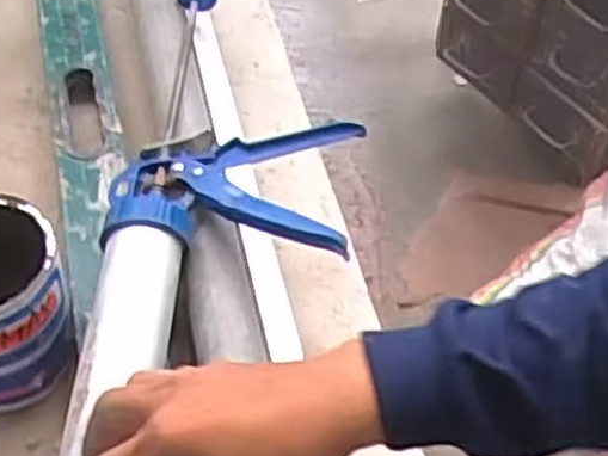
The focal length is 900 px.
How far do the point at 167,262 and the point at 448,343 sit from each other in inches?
10.65

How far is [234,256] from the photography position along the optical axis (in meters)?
0.688

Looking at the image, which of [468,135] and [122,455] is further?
[468,135]

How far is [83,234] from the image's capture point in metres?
0.721

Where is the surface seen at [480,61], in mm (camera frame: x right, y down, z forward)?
(341, -321, 1706)

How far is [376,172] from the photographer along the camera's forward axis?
1841mm

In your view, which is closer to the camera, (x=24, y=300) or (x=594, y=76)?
(x=24, y=300)

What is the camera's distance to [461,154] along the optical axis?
1851 mm

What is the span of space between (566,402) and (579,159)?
1.311m

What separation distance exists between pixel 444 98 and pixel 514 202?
0.950 ft

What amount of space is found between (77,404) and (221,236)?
183mm

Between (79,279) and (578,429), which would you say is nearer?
(578,429)

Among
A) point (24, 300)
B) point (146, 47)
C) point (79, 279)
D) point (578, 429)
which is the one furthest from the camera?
point (146, 47)

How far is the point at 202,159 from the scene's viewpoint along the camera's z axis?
702 mm

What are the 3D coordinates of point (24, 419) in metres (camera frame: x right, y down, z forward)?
(-0.198, 0.135, 0.663)

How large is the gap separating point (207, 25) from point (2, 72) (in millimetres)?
207

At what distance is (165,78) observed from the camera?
0.798m

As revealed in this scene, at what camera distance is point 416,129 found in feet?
6.207

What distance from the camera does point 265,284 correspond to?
2.419 ft

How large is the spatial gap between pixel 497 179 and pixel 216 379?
4.665 feet

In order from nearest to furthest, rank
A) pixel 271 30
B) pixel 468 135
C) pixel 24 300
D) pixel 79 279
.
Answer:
pixel 24 300
pixel 79 279
pixel 271 30
pixel 468 135

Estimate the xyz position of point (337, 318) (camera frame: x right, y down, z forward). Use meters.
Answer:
(0.027, 0.072, 0.730)

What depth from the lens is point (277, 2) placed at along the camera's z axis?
2207 mm
